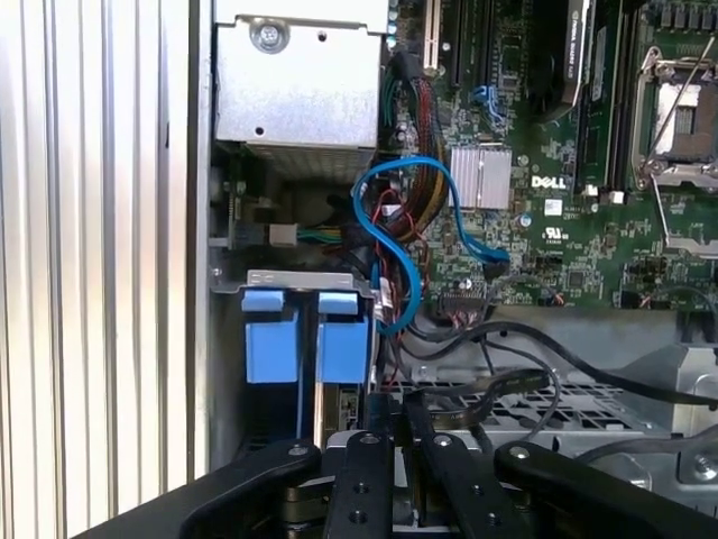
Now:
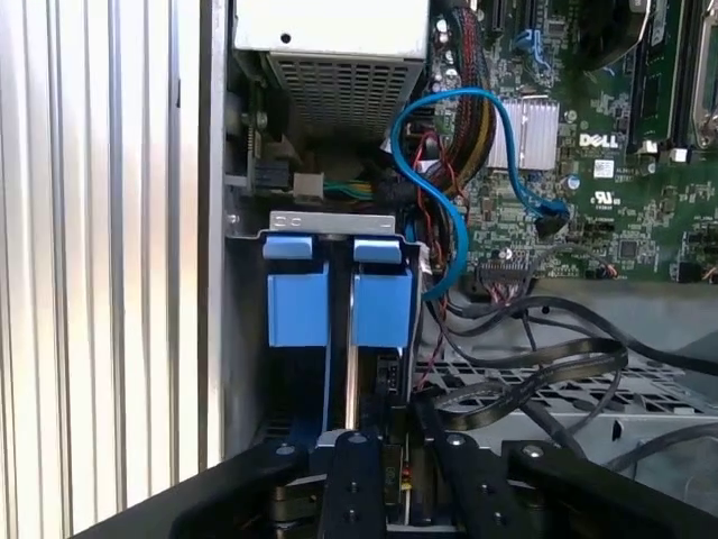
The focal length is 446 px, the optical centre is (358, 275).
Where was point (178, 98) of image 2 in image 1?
[167, 139]
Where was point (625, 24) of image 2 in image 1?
[560, 91]
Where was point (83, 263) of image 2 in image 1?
[78, 292]
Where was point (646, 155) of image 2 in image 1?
[589, 197]
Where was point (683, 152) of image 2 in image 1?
[621, 194]
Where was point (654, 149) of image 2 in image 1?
[595, 193]
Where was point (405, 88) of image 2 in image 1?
[364, 159]
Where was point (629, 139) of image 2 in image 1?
[576, 181]
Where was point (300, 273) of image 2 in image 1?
[273, 321]
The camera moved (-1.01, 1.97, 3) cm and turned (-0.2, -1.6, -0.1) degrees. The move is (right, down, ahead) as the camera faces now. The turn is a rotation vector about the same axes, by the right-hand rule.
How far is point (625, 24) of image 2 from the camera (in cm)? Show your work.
Same point in image 1: (560, 91)
Lens distortion: small
Corrected for the turn = (560, 91) rotated by (0.2, 1.6, 0.1) degrees = (576, 87)
Parallax in y = 87 - 24 = 63 px
Pixels from centre = 87 - 275 = -188 px
Depth = (focal length × move down - pixels from centre × move ahead) / parallax = (446 × 1.97 - (-188) × 3) / 63 = (878.62 - (-564)) / 63 = 1442.62 / 63 = 22.9 cm
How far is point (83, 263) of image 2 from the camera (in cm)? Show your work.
Same point in image 1: (78, 292)
Lens distortion: small
Corrected for the turn = (78, 292) rotated by (0.2, 1.6, 0.1) degrees = (95, 290)
Parallax in y = 290 - 263 = 27 px
Pixels from centre = 290 - 275 = 15 px
Depth = (focal length × move down - pixels from centre × move ahead) / parallax = (446 × 1.97 - 15 × 3) / 27 = (878.62 - 45) / 27 = 833.62 / 27 = 30.9 cm
